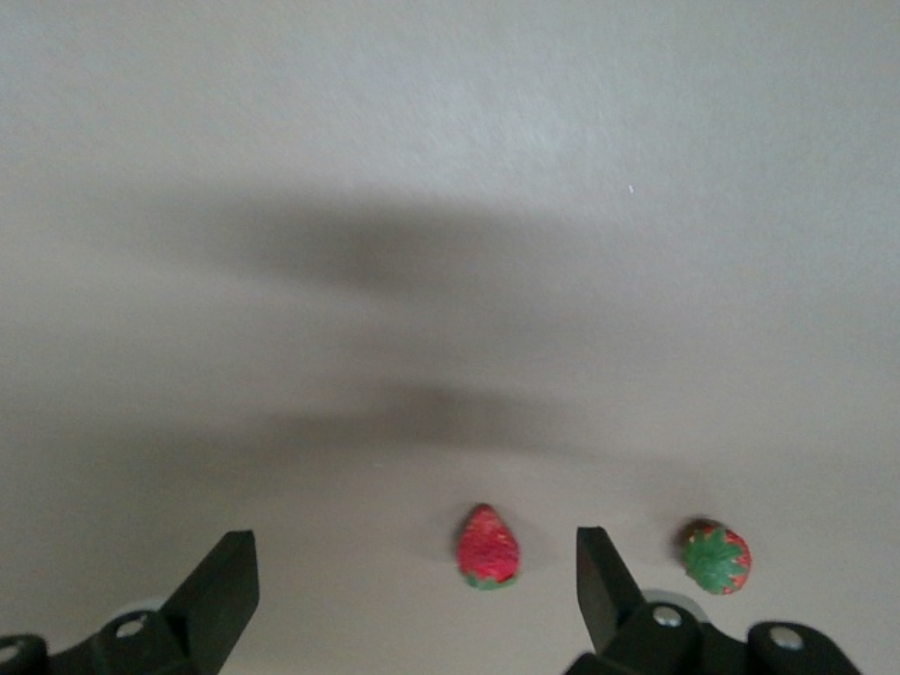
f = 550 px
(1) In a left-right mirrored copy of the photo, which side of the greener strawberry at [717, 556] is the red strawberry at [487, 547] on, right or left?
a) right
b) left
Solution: a
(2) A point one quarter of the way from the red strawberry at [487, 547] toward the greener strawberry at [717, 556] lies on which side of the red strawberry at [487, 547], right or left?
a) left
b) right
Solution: b
